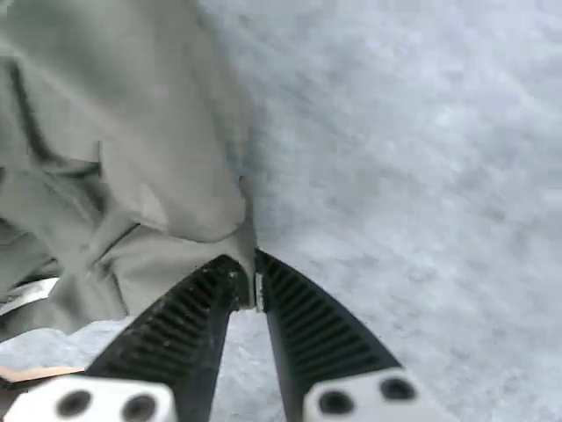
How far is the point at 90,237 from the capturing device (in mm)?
181

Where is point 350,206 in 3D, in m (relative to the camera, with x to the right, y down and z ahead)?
(0.034, 0.000, 0.183)

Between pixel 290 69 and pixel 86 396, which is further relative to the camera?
pixel 290 69

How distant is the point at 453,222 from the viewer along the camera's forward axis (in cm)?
18.3

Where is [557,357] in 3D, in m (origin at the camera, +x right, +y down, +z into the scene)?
(0.154, 0.083, 0.218)

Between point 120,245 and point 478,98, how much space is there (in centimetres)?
16.2

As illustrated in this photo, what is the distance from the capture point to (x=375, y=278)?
0.202m

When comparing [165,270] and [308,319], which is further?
[165,270]

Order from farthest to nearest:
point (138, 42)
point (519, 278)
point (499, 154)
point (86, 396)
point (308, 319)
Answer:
point (519, 278)
point (499, 154)
point (138, 42)
point (308, 319)
point (86, 396)

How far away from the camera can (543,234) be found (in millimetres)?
182

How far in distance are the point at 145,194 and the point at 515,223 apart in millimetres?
164

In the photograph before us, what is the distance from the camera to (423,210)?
18.1cm

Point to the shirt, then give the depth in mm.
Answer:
[115, 158], 166 mm

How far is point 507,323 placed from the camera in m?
0.210

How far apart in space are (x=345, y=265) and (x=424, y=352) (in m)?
0.077

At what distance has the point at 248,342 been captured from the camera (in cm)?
23.1

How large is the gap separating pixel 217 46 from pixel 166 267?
0.096 m

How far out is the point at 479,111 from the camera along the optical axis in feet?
0.518
